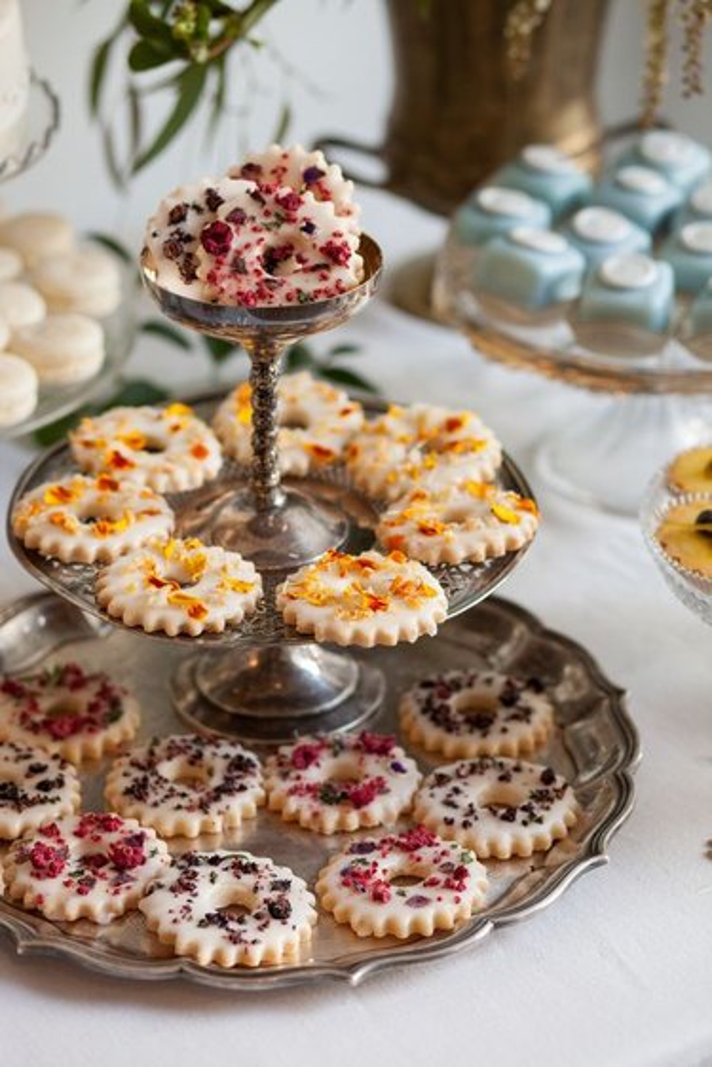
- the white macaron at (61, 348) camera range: 132 centimetres.
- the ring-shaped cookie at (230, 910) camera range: 109 centimetres.
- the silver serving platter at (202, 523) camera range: 117 centimetres.
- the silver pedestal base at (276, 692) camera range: 121 centimetres.
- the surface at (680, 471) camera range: 124 centimetres.
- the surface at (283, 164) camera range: 111 centimetres.
